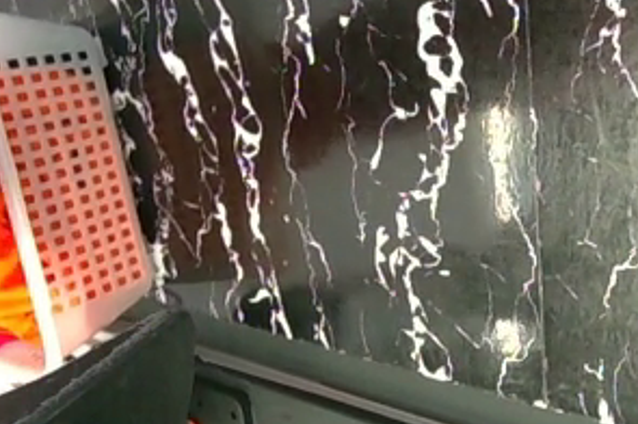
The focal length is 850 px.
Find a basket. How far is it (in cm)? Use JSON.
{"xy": [35, 70], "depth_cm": 53.4}
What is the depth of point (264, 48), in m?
0.486
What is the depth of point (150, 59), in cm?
55.9
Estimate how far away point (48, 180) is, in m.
0.536
